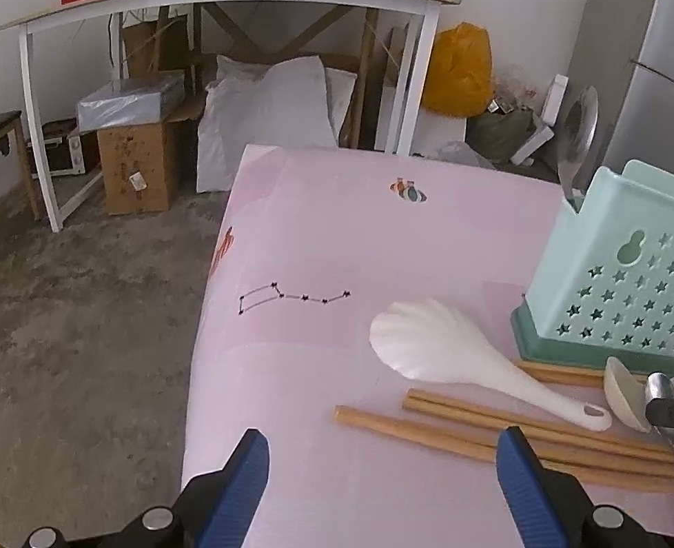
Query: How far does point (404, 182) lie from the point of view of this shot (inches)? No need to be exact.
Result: It's roughly 19 in from the lens.
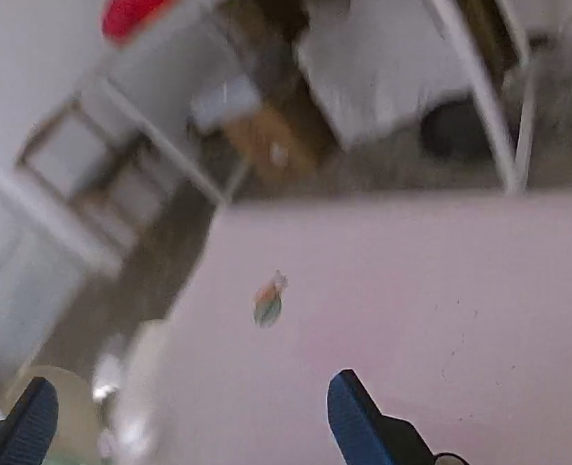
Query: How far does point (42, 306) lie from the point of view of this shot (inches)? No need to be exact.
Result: It's roughly 73 in from the lens.
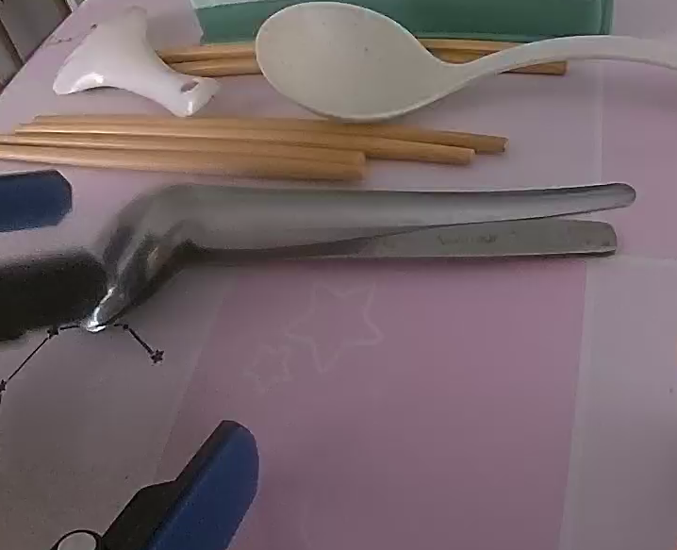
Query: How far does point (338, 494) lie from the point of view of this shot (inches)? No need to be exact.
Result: It's roughly 5 in from the lens.
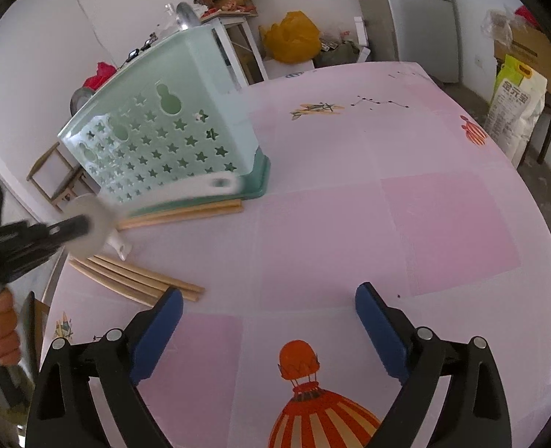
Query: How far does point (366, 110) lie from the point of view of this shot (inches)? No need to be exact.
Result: It's roughly 9 in from the lens.
